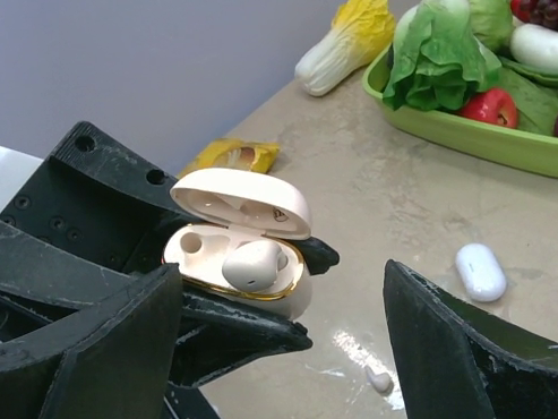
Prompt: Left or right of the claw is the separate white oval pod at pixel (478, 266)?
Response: right

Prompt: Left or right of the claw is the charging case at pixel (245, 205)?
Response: left

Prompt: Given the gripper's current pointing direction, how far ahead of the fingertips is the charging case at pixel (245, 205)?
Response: 18mm

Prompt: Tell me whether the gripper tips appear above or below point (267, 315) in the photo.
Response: above

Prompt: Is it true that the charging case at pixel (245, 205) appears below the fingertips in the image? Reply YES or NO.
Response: NO

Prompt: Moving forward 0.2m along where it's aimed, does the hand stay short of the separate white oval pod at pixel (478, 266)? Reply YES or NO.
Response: NO

